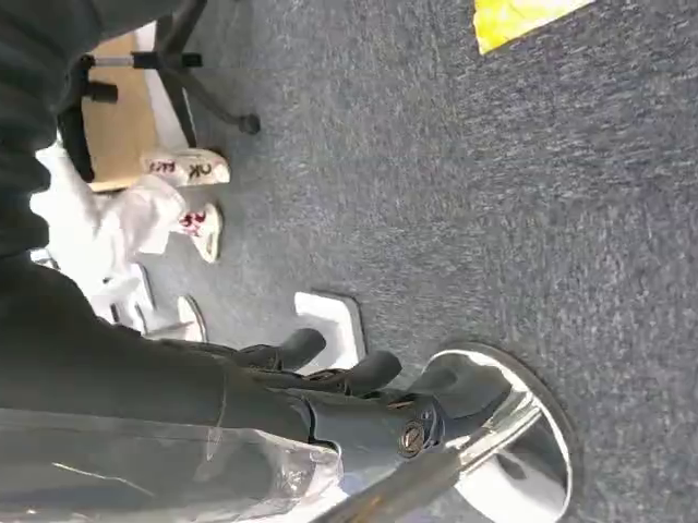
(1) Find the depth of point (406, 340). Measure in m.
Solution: 1.093 metres
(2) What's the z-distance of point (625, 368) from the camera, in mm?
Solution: 666 millimetres
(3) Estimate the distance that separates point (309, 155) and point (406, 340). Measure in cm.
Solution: 54.6 centimetres
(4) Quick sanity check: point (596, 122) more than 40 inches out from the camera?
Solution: no
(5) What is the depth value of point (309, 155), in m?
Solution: 1.254 metres
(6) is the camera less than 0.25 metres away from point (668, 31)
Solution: no
